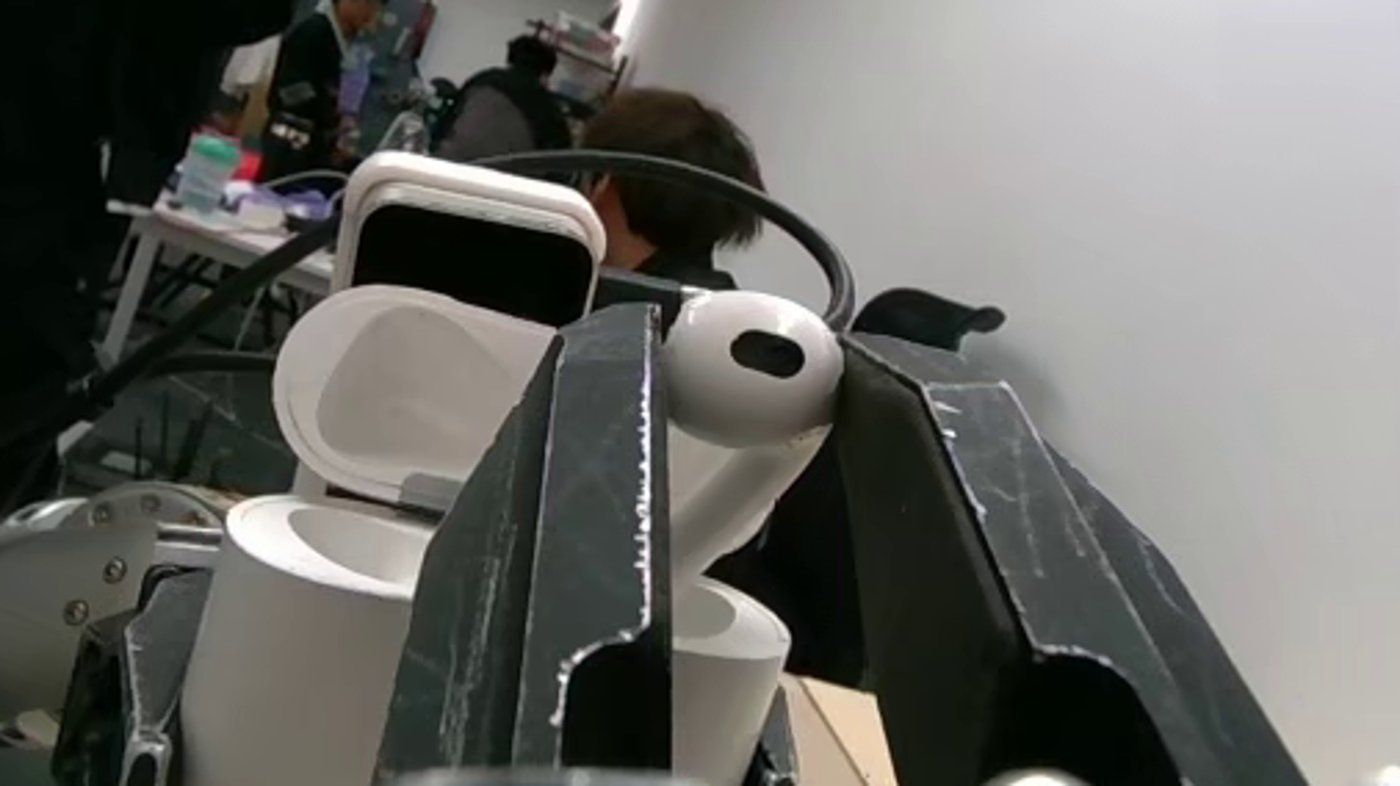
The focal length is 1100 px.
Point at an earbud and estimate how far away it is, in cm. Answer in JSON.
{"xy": [753, 361], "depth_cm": 10.1}
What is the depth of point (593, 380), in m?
0.079
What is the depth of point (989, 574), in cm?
6.5
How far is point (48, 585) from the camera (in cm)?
24.2
